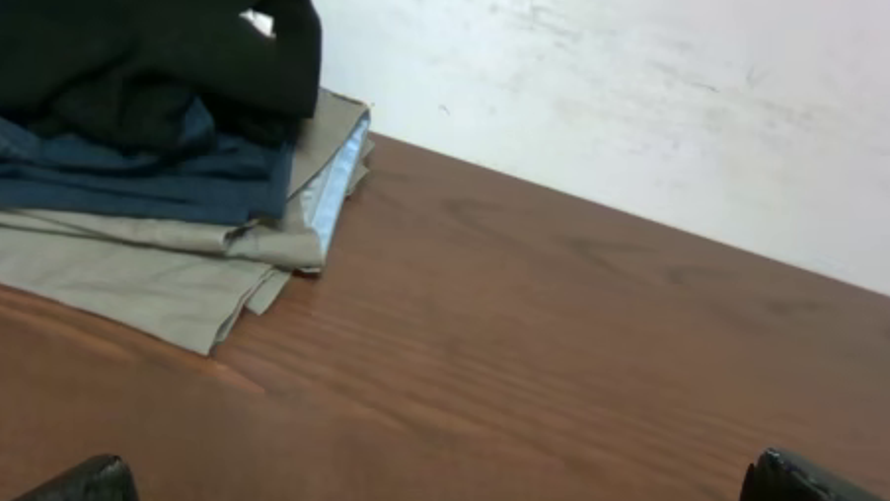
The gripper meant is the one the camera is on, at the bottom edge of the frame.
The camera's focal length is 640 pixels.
- If I want the fingers aimed exactly at the cloth at (x=75, y=28), how do I shift them without going forward?
A: left: 202 mm, down: 32 mm B: right: 202 mm, up: 32 mm C: right: 202 mm, down: 32 mm D: left: 202 mm, up: 32 mm
- D
